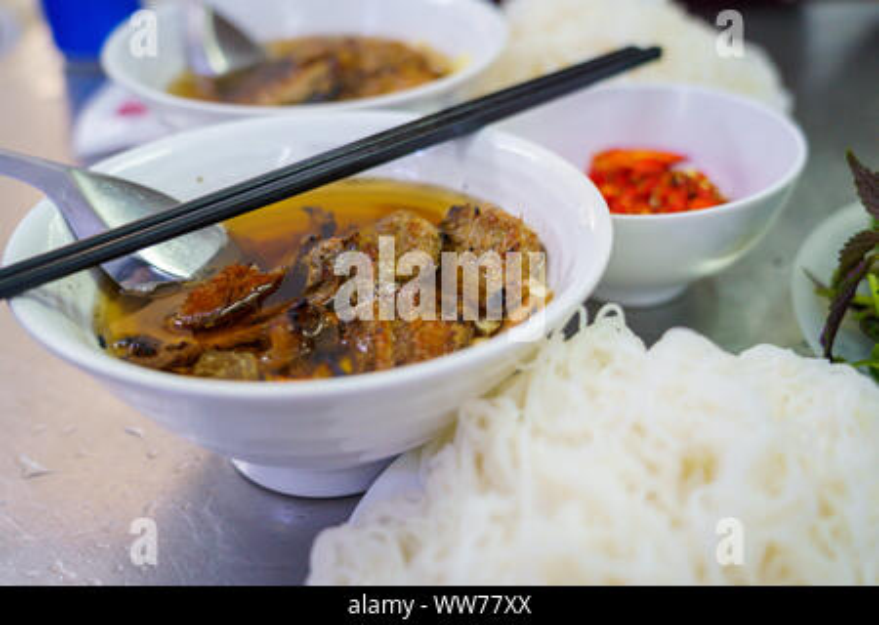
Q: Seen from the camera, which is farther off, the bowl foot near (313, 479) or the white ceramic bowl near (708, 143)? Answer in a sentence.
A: Of the two, the bowl foot near (313, 479) and the white ceramic bowl near (708, 143), the farther is the white ceramic bowl.
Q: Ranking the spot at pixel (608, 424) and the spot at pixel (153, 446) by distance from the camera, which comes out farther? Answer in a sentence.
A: Looking at the spot at pixel (608, 424) and the spot at pixel (153, 446), the one further back is the spot at pixel (153, 446).
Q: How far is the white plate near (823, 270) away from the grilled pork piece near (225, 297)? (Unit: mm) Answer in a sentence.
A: From the white plate near (823, 270) to the grilled pork piece near (225, 297) it is 170 millimetres.
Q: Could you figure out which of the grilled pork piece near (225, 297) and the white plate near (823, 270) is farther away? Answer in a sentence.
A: Of the pair the grilled pork piece near (225, 297) and the white plate near (823, 270), the one farther out is the white plate.
